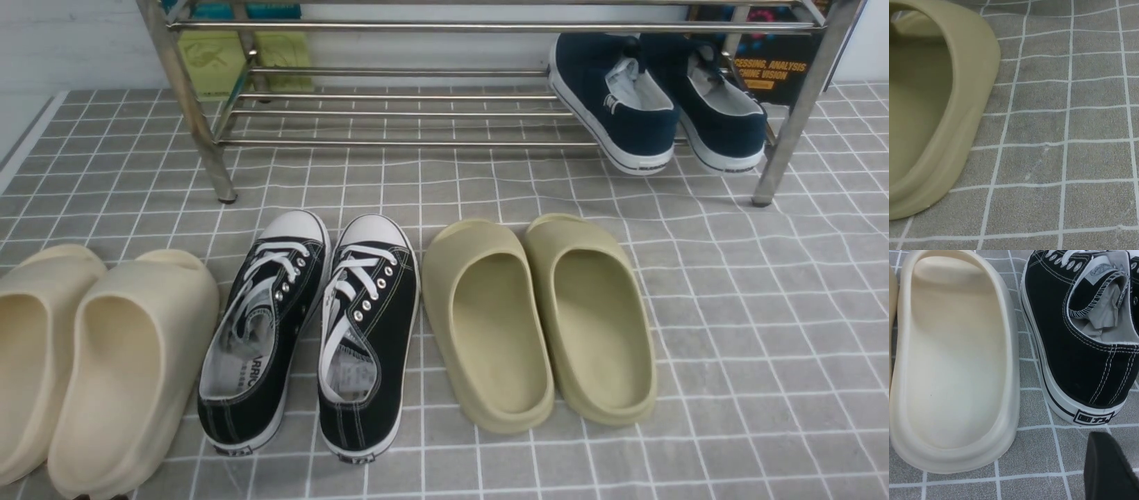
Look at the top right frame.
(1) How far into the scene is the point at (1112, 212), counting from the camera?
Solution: Looks like 24.0 cm.
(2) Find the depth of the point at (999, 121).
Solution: Estimated at 31.9 cm.
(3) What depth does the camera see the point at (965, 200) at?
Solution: It's roughly 26.8 cm from the lens.
